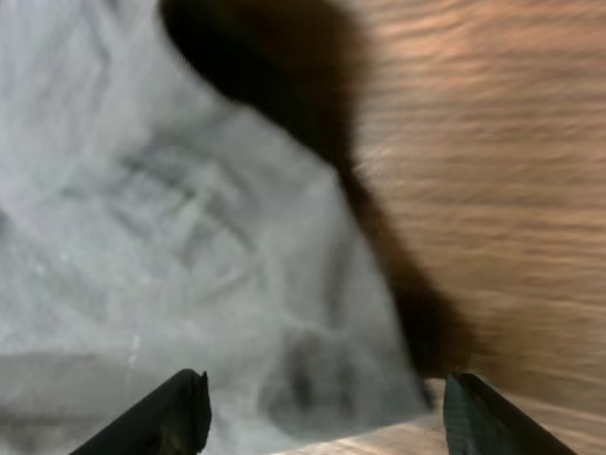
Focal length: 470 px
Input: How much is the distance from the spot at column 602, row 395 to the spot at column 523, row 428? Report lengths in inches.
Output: I get 1.4 inches.
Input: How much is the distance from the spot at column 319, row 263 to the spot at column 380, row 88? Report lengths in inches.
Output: I get 1.6 inches.
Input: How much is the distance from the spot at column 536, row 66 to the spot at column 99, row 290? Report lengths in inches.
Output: I get 4.9 inches.
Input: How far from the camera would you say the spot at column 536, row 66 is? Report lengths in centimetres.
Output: 8.0 centimetres, roughly.
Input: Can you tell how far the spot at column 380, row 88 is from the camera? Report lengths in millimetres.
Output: 95 millimetres, roughly.
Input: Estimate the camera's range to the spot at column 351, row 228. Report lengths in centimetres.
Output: It's about 10.3 centimetres away.
